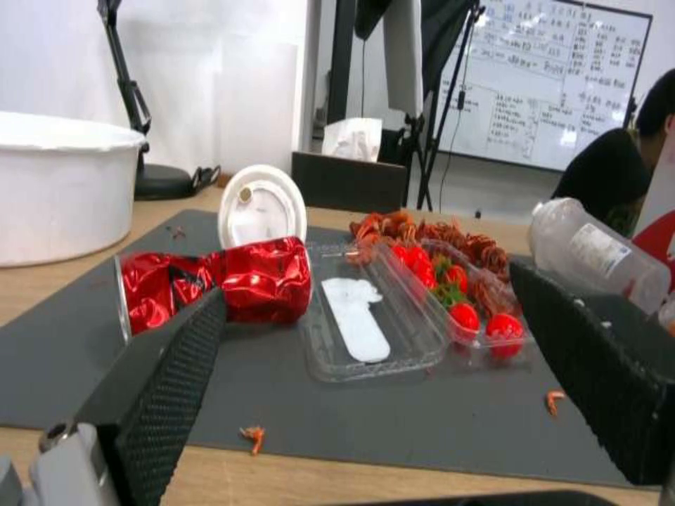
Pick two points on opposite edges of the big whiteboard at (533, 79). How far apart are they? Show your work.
Real span: about 122.8 cm
Edge pixels: (466, 68), (630, 97)
Apparent span = sqrt((630 - 466)^2 + (97 - 68)^2) = 167 px
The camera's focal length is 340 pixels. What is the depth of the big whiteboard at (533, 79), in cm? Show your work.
Depth = focal length * real span / apparent span = 340 * 122.8 / 167 = 250.0 cm
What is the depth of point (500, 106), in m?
2.433
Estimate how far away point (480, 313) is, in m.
0.348
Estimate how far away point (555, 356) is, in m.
0.094
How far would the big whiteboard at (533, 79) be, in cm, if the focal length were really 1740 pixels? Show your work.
Depth = focal length * real span / apparent span = 1740 * 122.8 / 167 = 1279.5 cm
